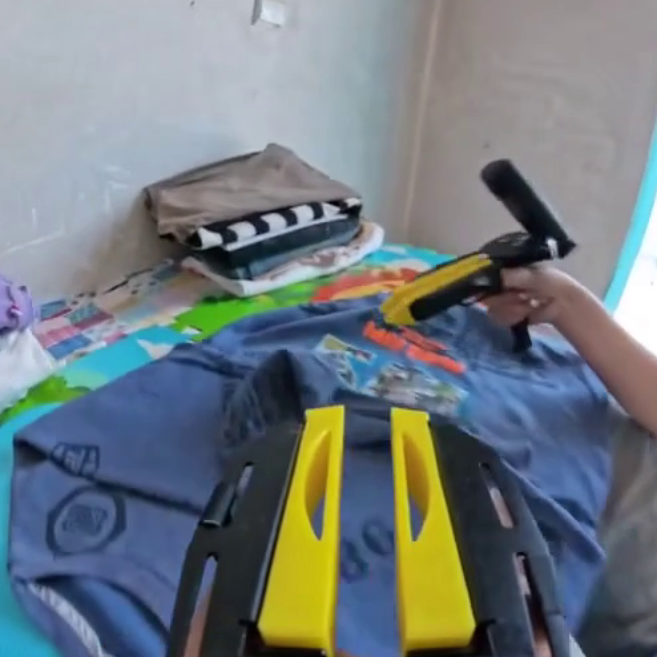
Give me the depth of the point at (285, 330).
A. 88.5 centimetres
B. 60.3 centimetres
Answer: B
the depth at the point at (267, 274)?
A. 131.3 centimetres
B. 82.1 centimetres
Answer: B
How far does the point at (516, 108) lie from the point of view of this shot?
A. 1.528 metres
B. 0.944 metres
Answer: A
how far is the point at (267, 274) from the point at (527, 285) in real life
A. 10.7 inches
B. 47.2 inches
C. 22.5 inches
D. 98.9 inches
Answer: C
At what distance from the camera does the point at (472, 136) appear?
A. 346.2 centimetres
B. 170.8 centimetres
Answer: B
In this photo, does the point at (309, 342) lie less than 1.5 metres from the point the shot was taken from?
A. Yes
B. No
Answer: A
